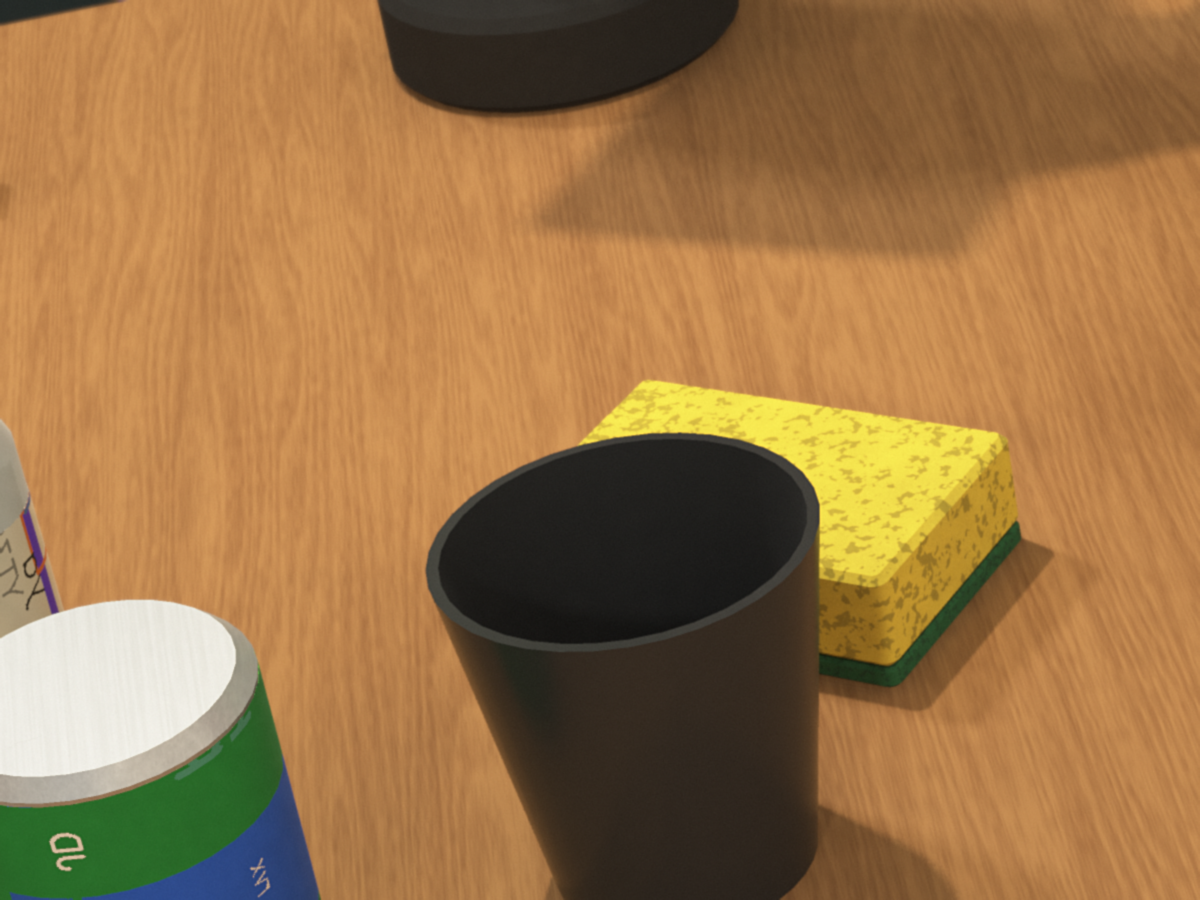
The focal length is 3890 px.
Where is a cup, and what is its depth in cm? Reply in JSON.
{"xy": [660, 715], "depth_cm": 86.4}
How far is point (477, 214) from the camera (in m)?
1.249
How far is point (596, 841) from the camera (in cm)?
89.3
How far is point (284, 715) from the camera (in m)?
1.018
